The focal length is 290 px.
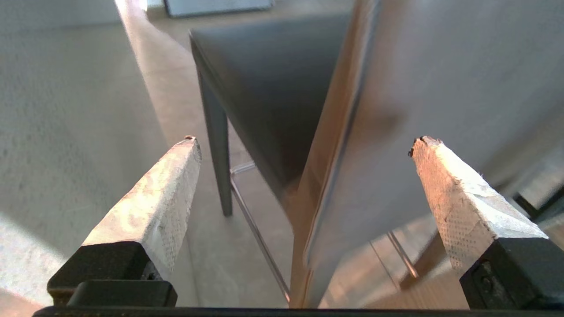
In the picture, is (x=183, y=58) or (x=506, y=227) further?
(x=183, y=58)

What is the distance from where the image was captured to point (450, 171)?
100mm

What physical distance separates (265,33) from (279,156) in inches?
11.26

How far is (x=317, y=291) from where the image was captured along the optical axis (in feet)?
1.136

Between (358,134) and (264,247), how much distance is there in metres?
0.721

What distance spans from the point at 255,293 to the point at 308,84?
58.0cm

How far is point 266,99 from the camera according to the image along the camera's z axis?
1.214ft

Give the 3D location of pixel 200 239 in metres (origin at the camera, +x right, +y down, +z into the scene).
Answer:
(-0.238, 0.220, 0.827)

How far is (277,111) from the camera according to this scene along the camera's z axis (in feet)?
1.167

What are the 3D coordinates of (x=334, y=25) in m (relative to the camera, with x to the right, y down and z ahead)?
(0.093, -0.253, 0.525)

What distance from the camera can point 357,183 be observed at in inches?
7.58

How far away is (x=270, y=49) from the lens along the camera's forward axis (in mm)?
456

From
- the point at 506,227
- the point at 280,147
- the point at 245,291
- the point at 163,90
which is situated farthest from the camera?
the point at 163,90

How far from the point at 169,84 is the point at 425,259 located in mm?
1200

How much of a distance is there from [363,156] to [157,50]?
1.571m

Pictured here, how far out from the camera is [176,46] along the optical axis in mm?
1497

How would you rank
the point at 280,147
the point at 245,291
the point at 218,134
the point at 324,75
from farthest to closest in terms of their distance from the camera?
the point at 245,291
the point at 218,134
the point at 324,75
the point at 280,147

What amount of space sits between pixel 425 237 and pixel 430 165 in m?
0.912

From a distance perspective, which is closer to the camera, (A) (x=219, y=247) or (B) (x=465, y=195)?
(B) (x=465, y=195)

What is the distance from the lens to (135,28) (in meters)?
1.567

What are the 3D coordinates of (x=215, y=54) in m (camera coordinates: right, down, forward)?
(-0.103, -0.165, 0.433)

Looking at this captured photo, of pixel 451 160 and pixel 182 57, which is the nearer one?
pixel 451 160

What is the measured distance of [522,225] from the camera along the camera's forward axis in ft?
0.270
